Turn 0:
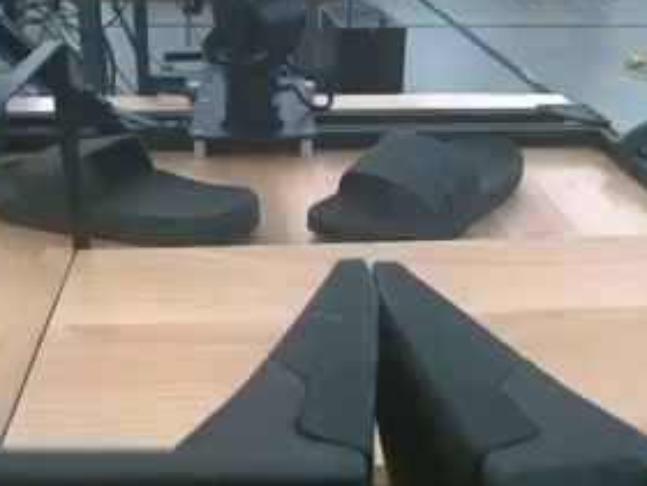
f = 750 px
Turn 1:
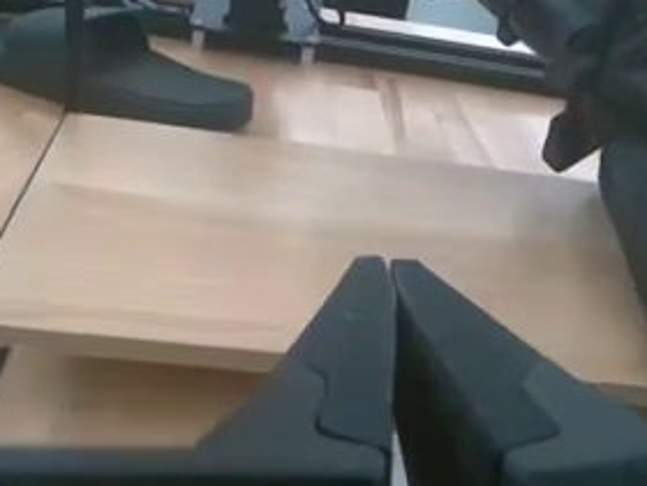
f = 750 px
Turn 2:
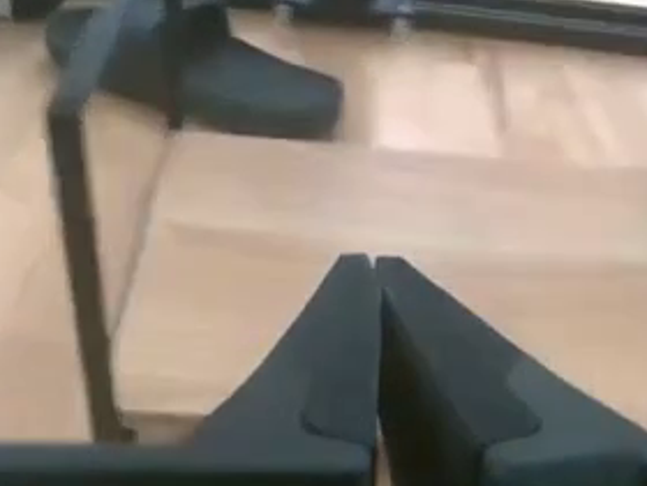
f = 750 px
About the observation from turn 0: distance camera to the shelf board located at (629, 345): 40.0 cm.
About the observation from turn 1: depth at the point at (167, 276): 33.2 cm.
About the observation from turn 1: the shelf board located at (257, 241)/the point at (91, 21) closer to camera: The shelf board located at (257, 241).
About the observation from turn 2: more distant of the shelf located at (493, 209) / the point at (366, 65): The point at (366, 65).
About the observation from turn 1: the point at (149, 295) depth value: 31.9 cm.
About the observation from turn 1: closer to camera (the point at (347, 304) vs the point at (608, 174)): The point at (347, 304).
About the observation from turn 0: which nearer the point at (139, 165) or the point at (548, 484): The point at (548, 484).
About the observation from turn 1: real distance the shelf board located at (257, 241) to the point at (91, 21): 27.5 cm.
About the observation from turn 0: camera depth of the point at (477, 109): 83.5 cm.
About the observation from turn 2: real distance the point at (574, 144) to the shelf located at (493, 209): 17.5 cm.
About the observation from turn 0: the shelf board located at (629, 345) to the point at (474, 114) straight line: 46.1 cm.
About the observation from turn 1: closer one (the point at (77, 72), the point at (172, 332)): The point at (172, 332).
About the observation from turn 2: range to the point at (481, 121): 56.2 cm.
